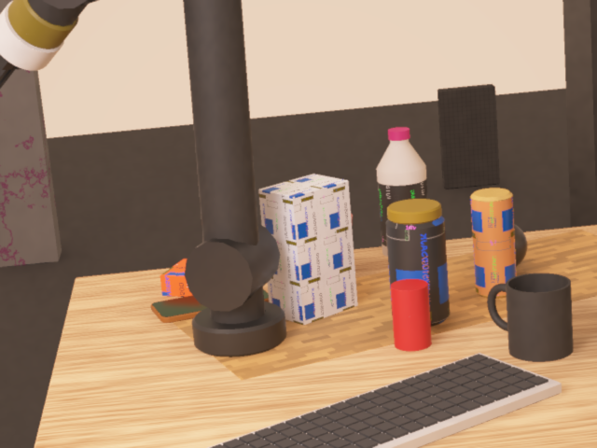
the cylinder at (410, 315) length estimate: 0.3ft
distance the keyboard at (410, 409) to the jar at (420, 250): 1.0ft
farther one between the keyboard and the jar: the jar
distance camera to the cylinder at (410, 315): 5.6ft
